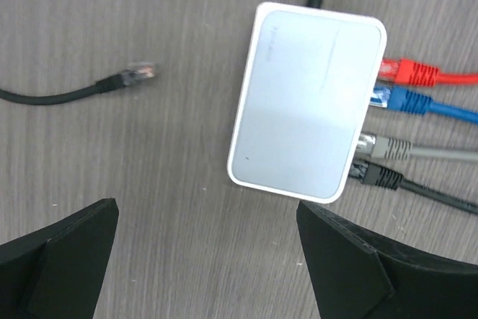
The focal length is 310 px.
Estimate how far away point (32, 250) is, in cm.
8.4
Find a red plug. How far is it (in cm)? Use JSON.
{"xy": [411, 71], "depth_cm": 16.9}
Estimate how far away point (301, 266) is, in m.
0.22
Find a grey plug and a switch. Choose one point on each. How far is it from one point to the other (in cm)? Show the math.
Grey plug: pixel (385, 147), depth ≈ 18.1 cm
Switch: pixel (306, 101), depth ≈ 17.4 cm
Difference across the image ≈ 5.4 cm
Depth difference = 18.1 - 17.4 = 0.7 cm
Straight-line distance = √(difference across the image² + depth difference²) = √(5.4² + 0.7²) = 5.4 cm
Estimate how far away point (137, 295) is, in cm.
24.8
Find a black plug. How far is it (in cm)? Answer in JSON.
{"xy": [378, 174], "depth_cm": 18.4}
